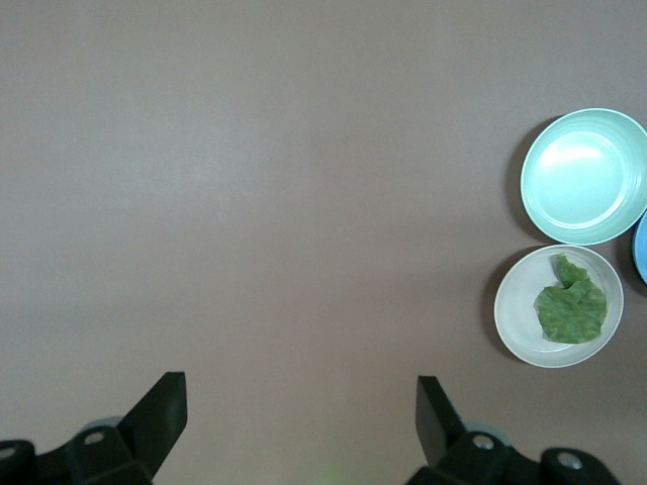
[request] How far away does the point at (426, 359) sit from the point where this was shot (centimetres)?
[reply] 64.1
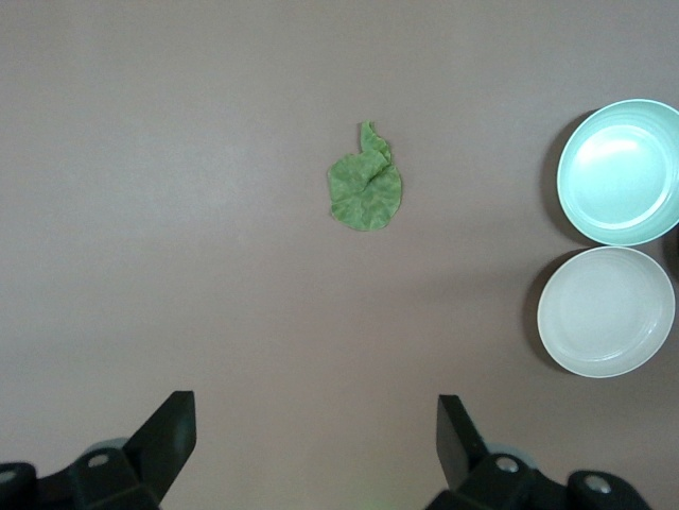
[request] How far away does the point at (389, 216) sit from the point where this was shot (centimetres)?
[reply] 59.6
